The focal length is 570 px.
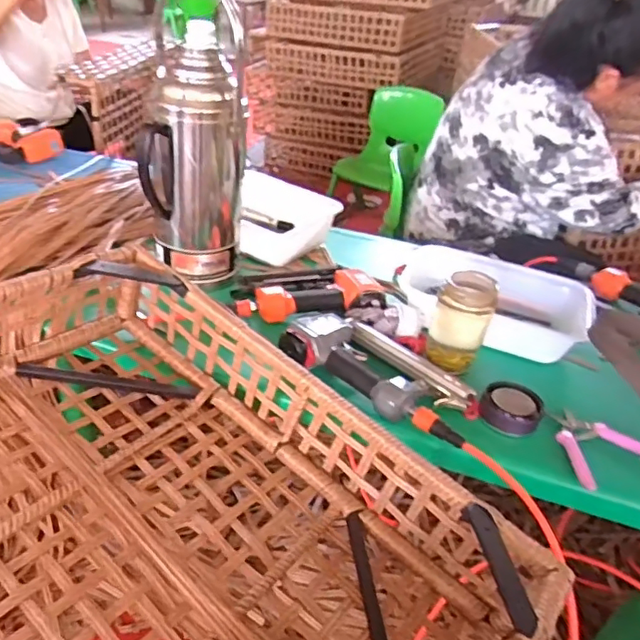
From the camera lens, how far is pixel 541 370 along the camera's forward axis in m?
0.952

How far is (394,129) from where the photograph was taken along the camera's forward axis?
247.8cm

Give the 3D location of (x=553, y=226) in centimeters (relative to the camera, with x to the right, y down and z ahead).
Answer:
(59.7, -23.7, 159.3)

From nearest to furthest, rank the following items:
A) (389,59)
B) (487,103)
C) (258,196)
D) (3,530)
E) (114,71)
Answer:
(3,530) < (258,196) < (487,103) < (114,71) < (389,59)

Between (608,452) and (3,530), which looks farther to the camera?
(608,452)

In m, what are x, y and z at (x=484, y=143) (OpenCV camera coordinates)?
(0.370, -0.404, 1.407)

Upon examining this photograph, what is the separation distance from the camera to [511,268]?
3.676ft

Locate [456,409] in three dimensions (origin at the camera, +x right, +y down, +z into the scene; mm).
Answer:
(179, 123, 786)

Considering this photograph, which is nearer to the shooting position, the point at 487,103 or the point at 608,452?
the point at 608,452

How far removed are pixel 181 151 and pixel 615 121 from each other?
1.852 meters

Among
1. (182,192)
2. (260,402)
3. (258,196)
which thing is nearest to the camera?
(260,402)

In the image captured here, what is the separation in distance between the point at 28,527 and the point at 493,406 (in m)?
0.586

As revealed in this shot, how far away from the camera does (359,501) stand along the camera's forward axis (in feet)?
2.232

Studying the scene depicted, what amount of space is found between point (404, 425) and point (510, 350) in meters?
0.324

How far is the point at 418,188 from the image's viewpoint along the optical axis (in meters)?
1.608

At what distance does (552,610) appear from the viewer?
1.669ft

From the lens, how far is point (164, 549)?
553 mm

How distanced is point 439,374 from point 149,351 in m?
0.416

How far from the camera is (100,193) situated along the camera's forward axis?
1112 mm

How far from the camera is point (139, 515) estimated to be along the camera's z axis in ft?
1.873

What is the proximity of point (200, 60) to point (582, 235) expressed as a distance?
3.963 ft

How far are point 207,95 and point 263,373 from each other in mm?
434
